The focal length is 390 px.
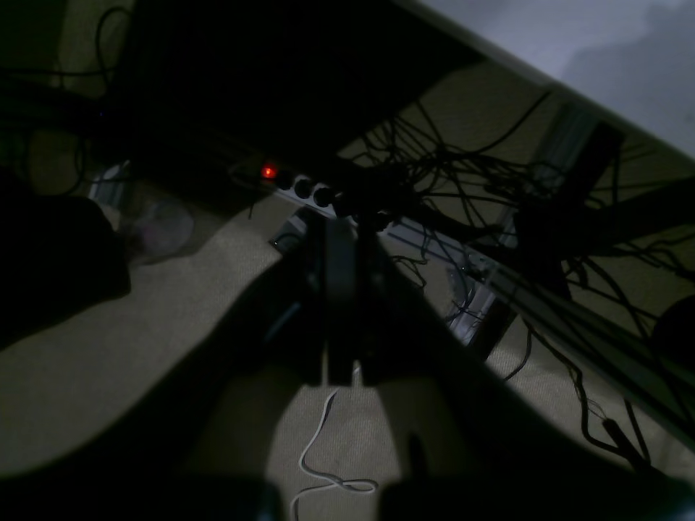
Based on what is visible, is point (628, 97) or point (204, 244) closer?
point (628, 97)

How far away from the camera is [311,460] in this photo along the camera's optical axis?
41.05 inches

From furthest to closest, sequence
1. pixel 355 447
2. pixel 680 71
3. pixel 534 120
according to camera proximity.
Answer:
pixel 355 447 → pixel 534 120 → pixel 680 71

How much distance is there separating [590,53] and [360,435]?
1.046 metres

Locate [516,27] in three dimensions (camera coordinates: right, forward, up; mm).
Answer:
(51, 121, 71)

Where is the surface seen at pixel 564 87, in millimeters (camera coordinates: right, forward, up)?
(68, 125, 54)

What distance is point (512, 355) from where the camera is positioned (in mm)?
971

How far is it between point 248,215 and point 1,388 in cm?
80.0

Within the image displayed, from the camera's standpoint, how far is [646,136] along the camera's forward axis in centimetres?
12.9

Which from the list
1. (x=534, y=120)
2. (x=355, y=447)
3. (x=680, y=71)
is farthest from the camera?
(x=355, y=447)

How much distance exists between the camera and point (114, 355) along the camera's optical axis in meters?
0.945

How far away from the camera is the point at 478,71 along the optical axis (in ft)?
2.536

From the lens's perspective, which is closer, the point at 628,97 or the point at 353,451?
the point at 628,97

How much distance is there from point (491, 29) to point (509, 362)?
97.8 centimetres

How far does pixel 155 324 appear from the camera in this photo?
36.52 inches

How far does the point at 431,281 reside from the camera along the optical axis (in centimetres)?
88.3

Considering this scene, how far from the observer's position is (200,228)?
87.3 cm

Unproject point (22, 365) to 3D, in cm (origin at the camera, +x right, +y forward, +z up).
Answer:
(-81.9, 95.5, -26.6)

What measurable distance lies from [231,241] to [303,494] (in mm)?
712

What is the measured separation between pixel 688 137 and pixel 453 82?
28.52 inches

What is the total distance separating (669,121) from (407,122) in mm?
708

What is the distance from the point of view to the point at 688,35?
122 millimetres

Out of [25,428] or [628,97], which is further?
[25,428]
